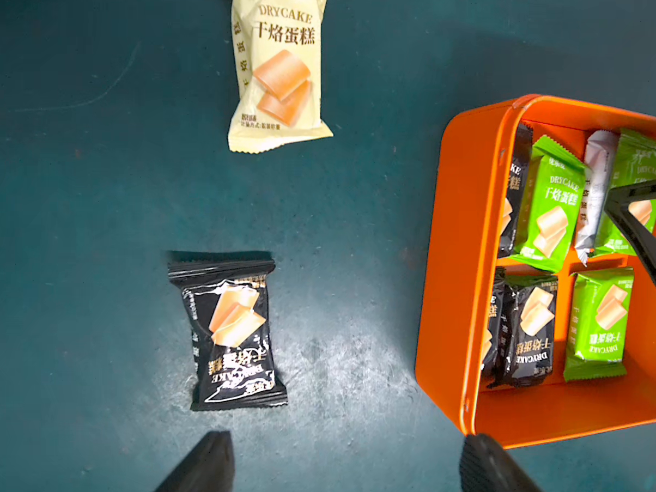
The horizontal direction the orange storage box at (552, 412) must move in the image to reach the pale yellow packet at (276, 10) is left.
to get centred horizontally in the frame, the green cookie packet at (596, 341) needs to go left.
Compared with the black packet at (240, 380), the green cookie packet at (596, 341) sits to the right in the photo.
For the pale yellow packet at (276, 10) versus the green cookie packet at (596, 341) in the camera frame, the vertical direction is up.
